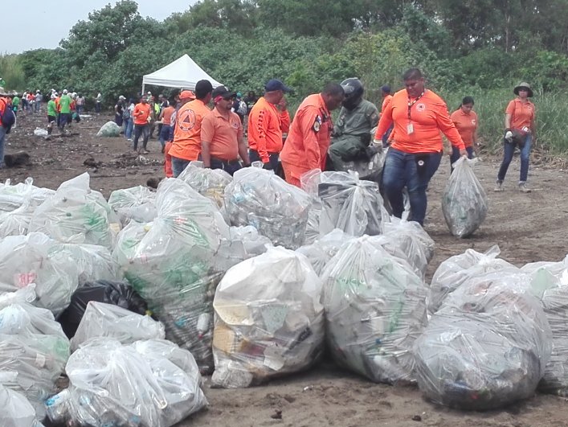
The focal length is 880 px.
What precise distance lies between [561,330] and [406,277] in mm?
769

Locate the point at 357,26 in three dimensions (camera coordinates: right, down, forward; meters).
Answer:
(3.43, -8.65, 40.98)

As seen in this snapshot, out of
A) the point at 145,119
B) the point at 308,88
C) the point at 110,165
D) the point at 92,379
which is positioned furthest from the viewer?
the point at 308,88

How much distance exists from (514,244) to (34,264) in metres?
4.86

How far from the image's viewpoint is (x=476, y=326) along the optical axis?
152 inches

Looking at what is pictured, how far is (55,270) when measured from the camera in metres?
4.58

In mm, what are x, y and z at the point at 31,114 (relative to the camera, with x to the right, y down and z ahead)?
(-11896, -4660, 41530)

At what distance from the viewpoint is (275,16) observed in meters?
43.7

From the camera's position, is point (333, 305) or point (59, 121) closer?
point (333, 305)

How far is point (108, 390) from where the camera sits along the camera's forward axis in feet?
11.9

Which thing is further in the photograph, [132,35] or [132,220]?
[132,35]

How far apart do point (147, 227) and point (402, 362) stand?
5.05ft

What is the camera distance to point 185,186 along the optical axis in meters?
5.11

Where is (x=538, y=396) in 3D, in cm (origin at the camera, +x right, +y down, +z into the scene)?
(115, 82, 401)

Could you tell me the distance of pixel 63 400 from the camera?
12.2 feet

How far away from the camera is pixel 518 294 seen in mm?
4012

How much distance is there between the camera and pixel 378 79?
23.0 meters

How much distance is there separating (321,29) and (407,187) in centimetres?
3455

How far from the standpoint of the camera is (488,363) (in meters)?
3.72

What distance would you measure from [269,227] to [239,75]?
28.9 meters

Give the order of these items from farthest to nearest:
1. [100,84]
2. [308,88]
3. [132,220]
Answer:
[100,84] → [308,88] → [132,220]

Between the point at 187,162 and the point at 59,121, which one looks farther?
the point at 59,121

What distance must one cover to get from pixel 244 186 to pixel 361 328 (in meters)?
1.67
